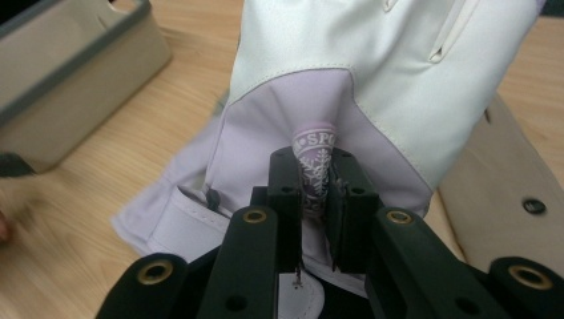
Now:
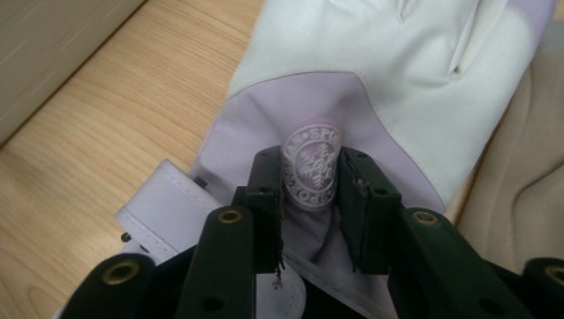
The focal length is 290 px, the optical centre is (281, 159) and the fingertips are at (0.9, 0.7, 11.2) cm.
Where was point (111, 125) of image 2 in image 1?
[120, 150]
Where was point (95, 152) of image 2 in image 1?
[111, 164]
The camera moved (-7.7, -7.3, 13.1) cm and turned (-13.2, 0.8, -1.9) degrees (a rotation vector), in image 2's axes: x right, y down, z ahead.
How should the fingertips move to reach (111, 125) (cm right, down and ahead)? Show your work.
Match in image 1: (120, 150)
Lens distortion: small
Without the rotation = (120, 150) rotated by (13.2, -0.8, 1.9) degrees = (110, 75)
Disparity in y = 75 − 125 = -50 px
Pixels from centre = 75 − 159 = -84 px
Depth = (focal length × move down − pixels from centre × move ahead) ÷ disparity = (290 × (-7.3) − (-84) × 13.1) ÷ (-50) = (-2117 − (-1100.4)) ÷ (-50) = -1016.6 ÷ (-50) = 20.3 cm
Right of the camera = (x − centre x) × depth ÷ focal length = (111 − 281) × 20.3 ÷ 290 = -11.9 cm
Down from the camera = (y − centre y) × depth ÷ focal length = (125 − 159) × 20.3 ÷ 290 = -2.4 cm
From the fingertips = (right, down, depth) − fingertips = (-11.9, -2.4, 20.3) − (0.9, 0.7, 11.2) = (-12.8, -3.1, 9.1) cm
Between the fingers? no
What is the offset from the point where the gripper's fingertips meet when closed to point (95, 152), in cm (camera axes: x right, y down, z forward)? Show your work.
Match in image 1: (111, 164)
Lens distortion: small
Without the rotation = (111, 164) rotated by (13.2, -0.8, 1.9) degrees = (102, 90)
Disparity in y = 90 − 152 = -62 px
Pixels from centre = 90 − 159 = -69 px
Depth = (focal length × move down − pixels from centre × move ahead) ÷ disparity = (290 × (-7.3) − (-69) × 13.1) ÷ (-62) = (-2117 − (-903.9)) ÷ (-62) = -1213.1 ÷ (-62) = 19.6 cm
Right of the camera ≈ -12.7 cm
Down from the camera ≈ -0.5 cm
From the fingertips = (right, down, depth) − fingertips = (-12.7, -0.5, 19.6) − (0.9, 0.7, 11.2) = (-13.6, -1.2, 8.4) cm
Between the fingers? no
